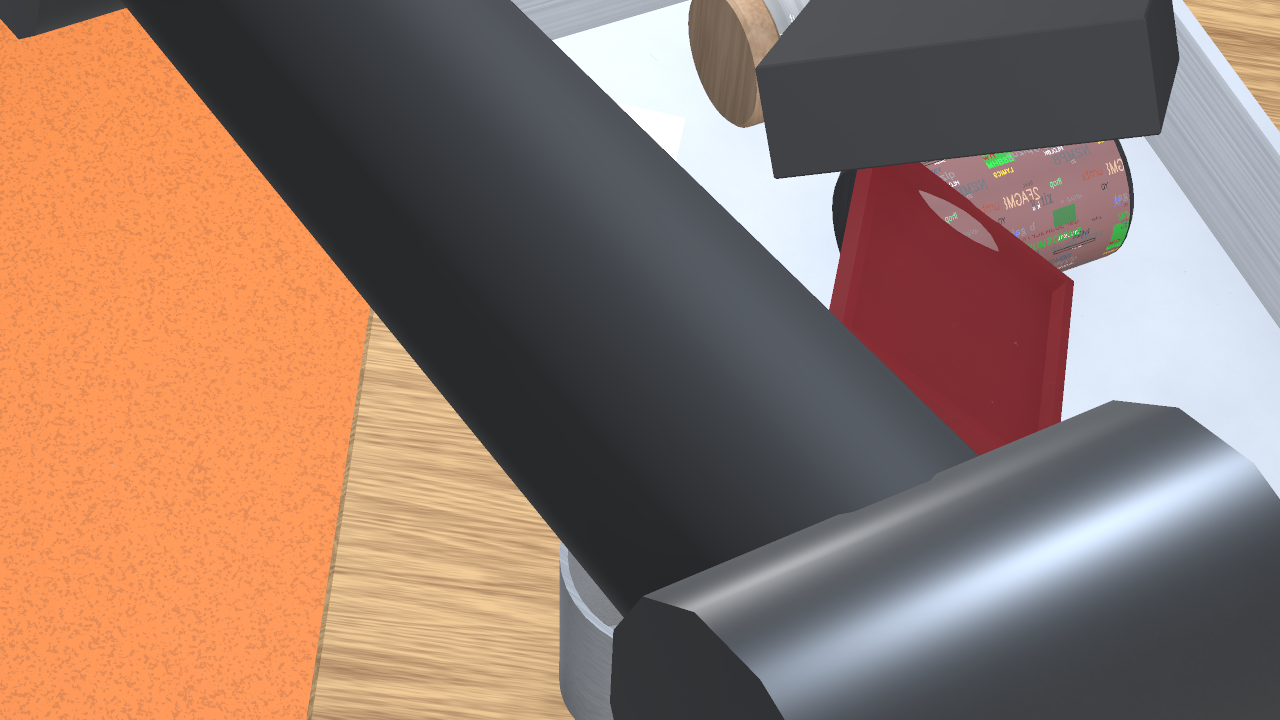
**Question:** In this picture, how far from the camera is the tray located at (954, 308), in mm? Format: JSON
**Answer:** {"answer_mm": 1150}

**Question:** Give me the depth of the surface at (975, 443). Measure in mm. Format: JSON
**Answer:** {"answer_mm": 1099}

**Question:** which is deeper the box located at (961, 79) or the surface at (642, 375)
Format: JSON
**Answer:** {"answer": "box located at (961, 79)"}

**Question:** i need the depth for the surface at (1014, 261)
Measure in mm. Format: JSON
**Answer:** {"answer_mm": 1200}

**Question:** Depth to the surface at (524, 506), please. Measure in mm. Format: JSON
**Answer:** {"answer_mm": 1164}

